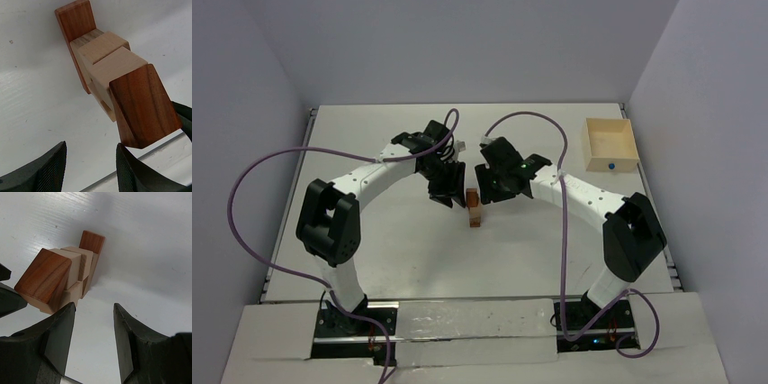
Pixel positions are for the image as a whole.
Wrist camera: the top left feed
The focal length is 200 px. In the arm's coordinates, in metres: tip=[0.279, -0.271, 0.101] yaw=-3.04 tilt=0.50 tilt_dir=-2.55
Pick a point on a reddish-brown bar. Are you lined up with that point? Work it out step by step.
Reddish-brown bar: pixel (76, 20)
Spot straight below the gripper: (55, 89)
Offset right in the image ≈ 0.023 m
Offset up in the image ≈ 0.071 m
Image right, in the arm's axes = (cos(yaw), sin(yaw)) = (cos(-3.04), sin(-3.04)) = (-0.995, -0.101)
Image up, in the arm's axes = (-sin(yaw), cos(yaw)) = (0.101, -0.995)
Move = offset right × image right + offset up × image up = 0.023 × (-0.995, -0.101) + 0.071 × (0.101, -0.995) = (-0.016, -0.073) m
Goal = tip + move = (0.279, -0.271) + (-0.016, -0.073) = (0.263, -0.344) m
Length of the move = √((-0.016)² + (-0.073)²) = 0.075 m
Lined up (within 0.02 m)? 0.075 ≥ 0.02, so no
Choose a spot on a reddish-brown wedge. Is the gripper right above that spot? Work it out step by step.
Reddish-brown wedge: pixel (143, 105)
Spot straight below the gripper: (55, 89)
Offset right in the image ≈ 0.024 m
Offset up in the image ≈ 0.044 m (measured in the arm's xy plane; from this camera angle, the point appears below the landing spot)
Image right, in the arm's axes = (cos(yaw), sin(yaw)) = (cos(-3.04), sin(-3.04)) = (-0.995, -0.101)
Image up, in the arm's axes = (-sin(yaw), cos(yaw)) = (0.101, -0.995)
Move = offset right × image right + offset up × image up = 0.024 × (-0.995, -0.101) + 0.044 × (0.101, -0.995) = (-0.019, -0.046) m
Goal = tip + move = (0.279, -0.271) + (-0.019, -0.046) = (0.260, -0.317) m
Length of the move = √((-0.019)² + (-0.046)²) = 0.050 m
Lined up (within 0.02 m)? 0.050 ≥ 0.02, so no
